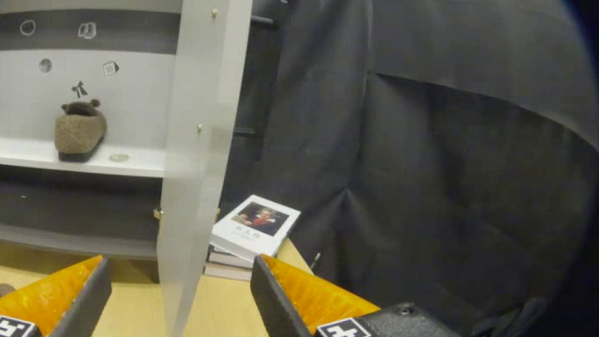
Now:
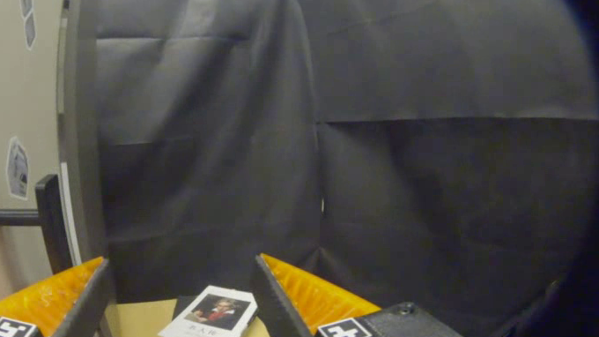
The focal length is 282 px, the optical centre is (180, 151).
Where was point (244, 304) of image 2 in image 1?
[284, 216]
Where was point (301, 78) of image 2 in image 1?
[361, 31]
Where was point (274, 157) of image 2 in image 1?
[325, 94]
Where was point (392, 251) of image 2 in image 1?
[410, 204]
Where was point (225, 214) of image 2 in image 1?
[273, 136]
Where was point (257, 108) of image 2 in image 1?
[319, 47]
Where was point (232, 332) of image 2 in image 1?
[274, 238]
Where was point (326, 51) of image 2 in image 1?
[387, 13]
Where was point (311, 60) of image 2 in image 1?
[372, 18]
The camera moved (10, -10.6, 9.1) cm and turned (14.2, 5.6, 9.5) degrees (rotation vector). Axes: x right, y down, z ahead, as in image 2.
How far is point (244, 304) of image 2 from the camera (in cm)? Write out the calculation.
Same point in image 1: (284, 216)
Lens distortion: too large to triangulate
Estimated depth ≈ 60.8 cm
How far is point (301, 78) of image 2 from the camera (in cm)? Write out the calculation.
Same point in image 1: (361, 31)
Lens distortion: too large to triangulate
Estimated depth ≈ 95.2 cm
